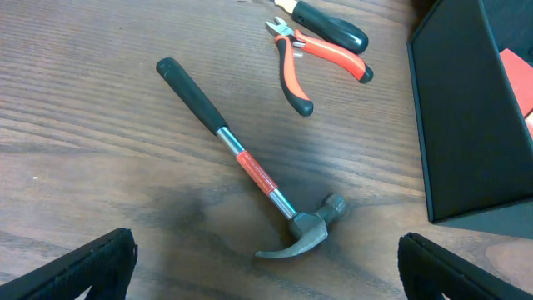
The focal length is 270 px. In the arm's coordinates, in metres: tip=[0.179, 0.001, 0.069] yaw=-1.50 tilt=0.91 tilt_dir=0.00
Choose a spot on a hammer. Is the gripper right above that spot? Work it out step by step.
Hammer: at (308, 224)
Where the gripper would land: (255, 261)
Offset right in the picture ≈ 0.032 m
Offset up in the picture ≈ 0.021 m
Picture right, in the arm's axes = (cos(yaw), sin(yaw)) = (cos(-1.50), sin(-1.50)) = (0.071, -0.997)
Picture up, in the arm's axes = (-sin(yaw), cos(yaw)) = (0.997, 0.071)
Move = offset right * picture right + offset up * picture up = 0.032 * (0.071, -0.997) + 0.021 * (0.997, 0.071) = (0.023, -0.030) m
New position = tip + move = (0.179, 0.001) + (0.023, -0.030) = (0.202, -0.029) m
Distance to move = sqrt(0.023^2 + (-0.030)^2) = 0.038 m
Lined up (within 0.02 m)? 0.038 >= 0.02, so no
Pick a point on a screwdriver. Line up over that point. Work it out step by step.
Screwdriver: at (334, 29)
Where the gripper would land: (255, 261)
Offset right in the picture ≈ 0.065 m
Offset up in the picture ≈ 0.194 m
Picture right, in the arm's axes = (cos(yaw), sin(yaw)) = (cos(-1.50), sin(-1.50)) = (0.071, -0.997)
Picture up, in the arm's axes = (-sin(yaw), cos(yaw)) = (0.997, 0.071)
Move = offset right * picture right + offset up * picture up = 0.065 * (0.071, -0.997) + 0.194 * (0.997, 0.071) = (0.198, -0.051) m
New position = tip + move = (0.179, 0.001) + (0.198, -0.051) = (0.377, -0.050) m
Distance to move = sqrt(0.198^2 + (-0.051)^2) = 0.204 m
Lined up already (within 0.02 m)? 0.204 >= 0.02, so no
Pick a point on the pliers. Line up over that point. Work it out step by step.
Pliers: at (291, 37)
Where the gripper would land: (255, 261)
Offset right in the picture ≈ 0.027 m
Offset up in the picture ≈ 0.186 m
Picture right, in the arm's axes = (cos(yaw), sin(yaw)) = (cos(-1.50), sin(-1.50)) = (0.071, -0.997)
Picture up, in the arm's axes = (-sin(yaw), cos(yaw)) = (0.997, 0.071)
Move = offset right * picture right + offset up * picture up = 0.027 * (0.071, -0.997) + 0.186 * (0.997, 0.071) = (0.187, -0.014) m
New position = tip + move = (0.179, 0.001) + (0.187, -0.014) = (0.366, -0.013) m
Distance to move = sqrt(0.187^2 + (-0.014)^2) = 0.188 m
Lined up already (within 0.02 m)? 0.188 >= 0.02, so no
